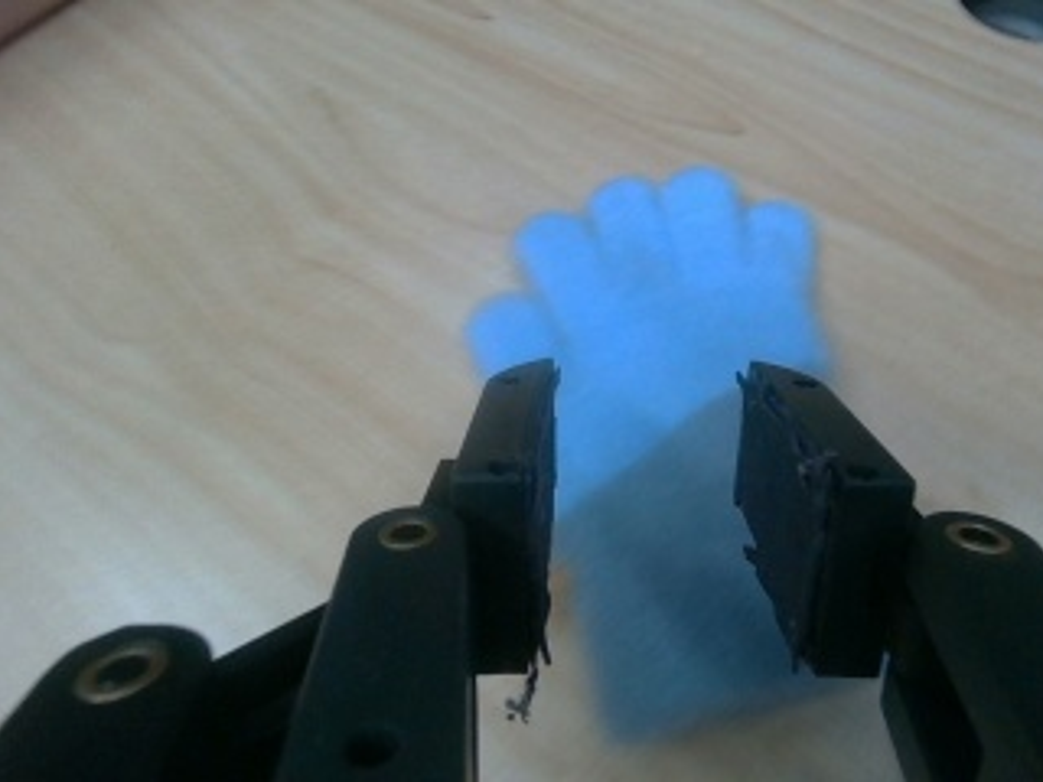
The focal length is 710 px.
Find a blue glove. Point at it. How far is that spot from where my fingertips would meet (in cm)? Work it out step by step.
Where the fingertips would meet: at (635, 431), depth ≈ 11.2 cm
Blue glove: at (663, 298), depth ≈ 17.0 cm
Ahead = object depth − fingertip depth = 17.0 − 11.2 = 5.8 cm
Right of the fingertips ≈ 1.1 cm
Down from the fingertips ≈ -2.9 cm
Total distance = √(ahead² + right² + down²) = √(5.8² + 1.1² + (-2.9)²) = 6.6 cm
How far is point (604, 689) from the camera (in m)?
0.138
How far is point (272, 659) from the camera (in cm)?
6.3
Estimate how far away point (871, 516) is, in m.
0.071
